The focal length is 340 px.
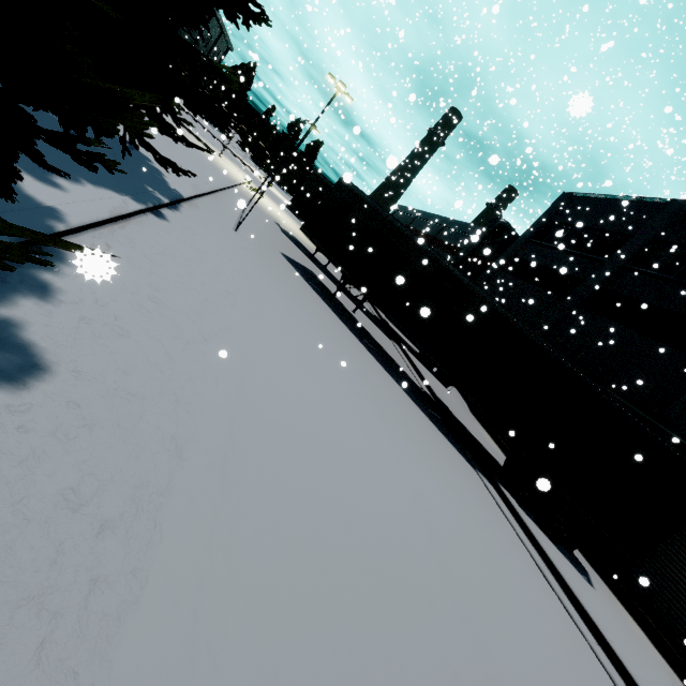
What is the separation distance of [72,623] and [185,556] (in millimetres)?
800

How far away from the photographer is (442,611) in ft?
14.0

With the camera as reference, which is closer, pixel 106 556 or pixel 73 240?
pixel 106 556

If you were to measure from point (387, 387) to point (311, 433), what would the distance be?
5.66 m

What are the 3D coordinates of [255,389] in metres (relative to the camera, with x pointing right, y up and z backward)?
(-1.31, -0.70, -5.12)

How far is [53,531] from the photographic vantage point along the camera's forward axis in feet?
6.82

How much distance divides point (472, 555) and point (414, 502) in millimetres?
1375

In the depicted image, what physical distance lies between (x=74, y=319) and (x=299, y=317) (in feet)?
20.8

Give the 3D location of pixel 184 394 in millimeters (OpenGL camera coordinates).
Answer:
(-1780, -585, -3861)

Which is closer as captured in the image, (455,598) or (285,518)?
(285,518)

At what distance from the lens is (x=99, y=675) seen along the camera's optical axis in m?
1.82

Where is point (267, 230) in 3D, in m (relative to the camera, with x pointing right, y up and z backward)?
(-3.83, 5.67, -17.38)

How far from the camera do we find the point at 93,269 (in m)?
1.77

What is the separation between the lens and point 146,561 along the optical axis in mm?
2389

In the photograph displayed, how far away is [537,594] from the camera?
6.72 meters

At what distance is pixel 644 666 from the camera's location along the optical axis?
7.10m

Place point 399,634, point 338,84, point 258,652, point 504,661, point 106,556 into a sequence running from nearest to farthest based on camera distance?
point 106,556 < point 258,652 < point 399,634 < point 504,661 < point 338,84

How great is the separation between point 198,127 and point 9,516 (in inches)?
1900

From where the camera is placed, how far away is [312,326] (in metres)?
9.89

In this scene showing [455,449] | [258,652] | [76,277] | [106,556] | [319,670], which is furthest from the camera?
[455,449]

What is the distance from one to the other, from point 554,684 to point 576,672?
1.11m

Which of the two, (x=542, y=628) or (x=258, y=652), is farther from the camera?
(x=542, y=628)

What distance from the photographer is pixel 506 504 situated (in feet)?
31.5
